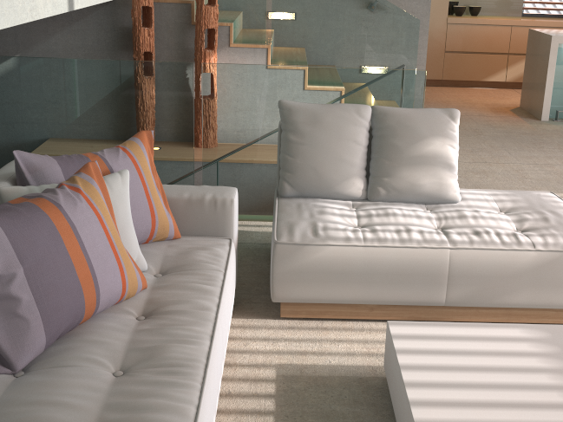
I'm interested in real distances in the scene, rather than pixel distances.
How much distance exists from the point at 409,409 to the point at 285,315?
3.83 feet

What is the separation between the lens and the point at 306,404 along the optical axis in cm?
289

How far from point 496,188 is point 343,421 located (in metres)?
3.29

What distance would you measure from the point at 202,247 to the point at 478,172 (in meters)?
3.43

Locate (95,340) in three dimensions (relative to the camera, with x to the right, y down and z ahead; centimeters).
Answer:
(-59, 41, 247)

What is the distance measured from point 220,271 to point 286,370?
1.60 ft

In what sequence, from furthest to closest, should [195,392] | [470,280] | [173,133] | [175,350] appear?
[173,133] → [470,280] → [175,350] → [195,392]

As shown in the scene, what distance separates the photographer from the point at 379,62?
659 cm

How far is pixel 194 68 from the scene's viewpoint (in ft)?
21.4

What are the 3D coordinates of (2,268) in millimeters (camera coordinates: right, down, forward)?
(-827, 169, 2307)

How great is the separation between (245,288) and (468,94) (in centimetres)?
646

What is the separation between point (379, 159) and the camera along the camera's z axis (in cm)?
395

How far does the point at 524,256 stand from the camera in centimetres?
338

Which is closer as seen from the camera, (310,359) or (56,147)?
(310,359)

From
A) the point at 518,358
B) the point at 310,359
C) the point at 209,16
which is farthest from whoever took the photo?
the point at 209,16

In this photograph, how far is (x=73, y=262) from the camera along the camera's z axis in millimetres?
2463

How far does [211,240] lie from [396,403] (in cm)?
110

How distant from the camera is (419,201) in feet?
13.1

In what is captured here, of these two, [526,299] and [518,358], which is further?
[526,299]

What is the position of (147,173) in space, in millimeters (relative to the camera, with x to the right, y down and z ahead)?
(-563, -157, 3233)

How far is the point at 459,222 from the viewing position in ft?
12.1

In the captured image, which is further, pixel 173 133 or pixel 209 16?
pixel 209 16

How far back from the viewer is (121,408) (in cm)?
213
